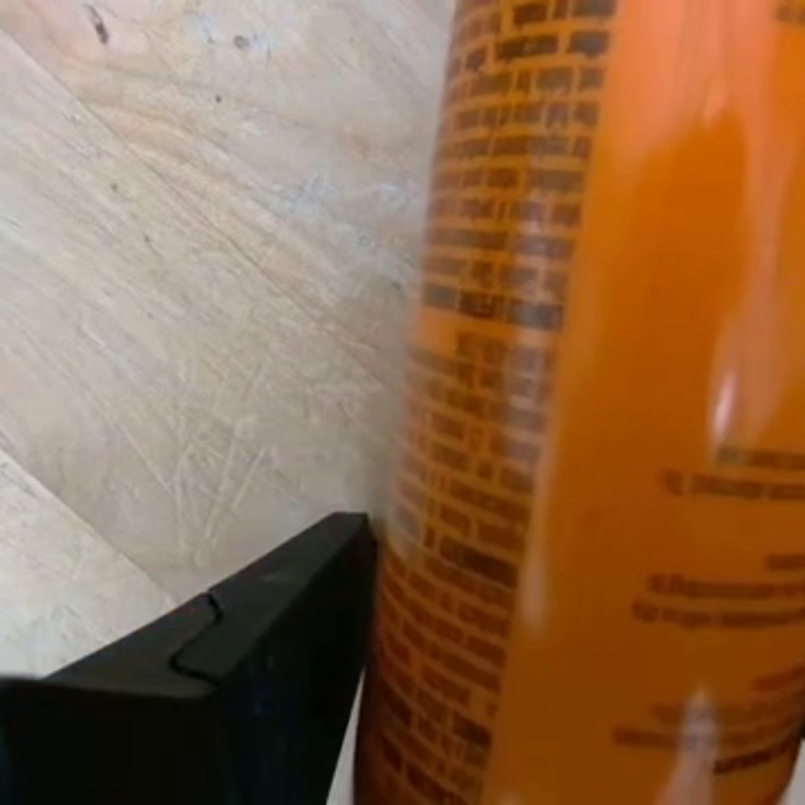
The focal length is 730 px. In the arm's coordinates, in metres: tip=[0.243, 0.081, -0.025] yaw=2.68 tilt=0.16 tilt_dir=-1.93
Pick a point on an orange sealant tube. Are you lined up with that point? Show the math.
Orange sealant tube: pixel (667, 381)
Going straight down, the gripper lands at: (561, 529)
Error right in the image ≈ 0.005 m
Error up in the image ≈ 0.030 m
Image right, in the arm's axes = (cos(yaw), sin(yaw)) = (cos(2.68), sin(2.68)) = (-0.895, 0.445)
Image up, in the arm's axes = (-sin(yaw), cos(yaw)) = (-0.445, -0.895)
Move = error right · image right + error up · image up = 0.005 · (-0.895, 0.445) + 0.030 · (-0.445, -0.895) = (-0.018, -0.025) m
Goal = tip + move = (0.243, 0.081) + (-0.018, -0.025) = (0.225, 0.056) m
Distance to move = √((-0.018)² + (-0.025)²) = 0.031 m
Lined up (within 0.02 m)? 0.031 ≥ 0.02, so no
